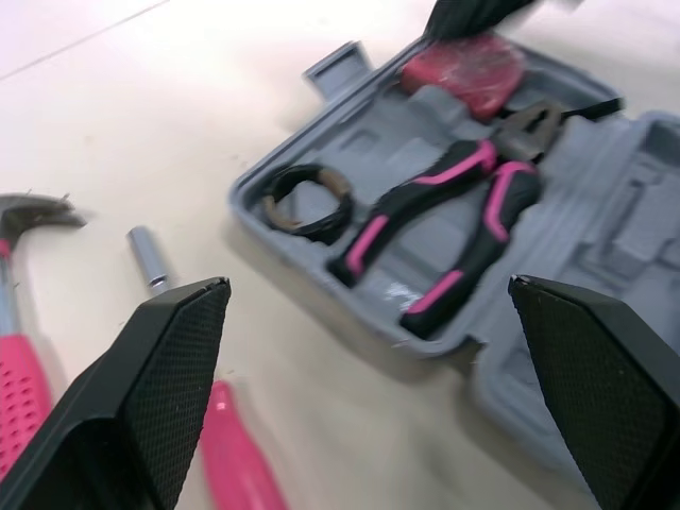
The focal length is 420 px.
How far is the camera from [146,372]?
0.061 metres

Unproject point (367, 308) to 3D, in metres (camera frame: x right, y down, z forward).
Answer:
(0.011, 0.021, 0.169)

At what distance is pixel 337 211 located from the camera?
19.5 centimetres

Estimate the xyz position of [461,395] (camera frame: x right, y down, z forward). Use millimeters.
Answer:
(51, 58, 172)

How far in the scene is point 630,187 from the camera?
213mm

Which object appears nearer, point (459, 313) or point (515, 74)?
point (459, 313)

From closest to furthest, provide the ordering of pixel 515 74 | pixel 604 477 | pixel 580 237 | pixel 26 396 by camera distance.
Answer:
1. pixel 604 477
2. pixel 26 396
3. pixel 580 237
4. pixel 515 74

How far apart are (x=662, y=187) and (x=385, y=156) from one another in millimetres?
143

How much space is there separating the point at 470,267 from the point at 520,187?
5.3 cm

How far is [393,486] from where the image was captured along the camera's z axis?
0.155 meters

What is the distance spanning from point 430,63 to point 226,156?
132mm

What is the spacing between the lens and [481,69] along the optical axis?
24.3cm

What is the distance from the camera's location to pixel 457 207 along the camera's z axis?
8.13 inches

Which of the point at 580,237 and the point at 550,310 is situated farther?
the point at 580,237

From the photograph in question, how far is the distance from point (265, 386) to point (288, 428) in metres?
0.020

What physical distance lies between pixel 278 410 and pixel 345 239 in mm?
81

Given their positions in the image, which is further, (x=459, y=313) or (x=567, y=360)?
(x=459, y=313)

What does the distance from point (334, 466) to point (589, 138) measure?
0.671ft

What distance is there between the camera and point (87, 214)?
224 mm

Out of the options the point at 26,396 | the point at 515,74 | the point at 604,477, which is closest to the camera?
the point at 604,477

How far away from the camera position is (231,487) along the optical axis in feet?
0.464

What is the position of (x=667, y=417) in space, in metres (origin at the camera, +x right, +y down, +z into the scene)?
(0.044, 0.022, 0.055)

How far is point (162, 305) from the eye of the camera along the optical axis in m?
0.074
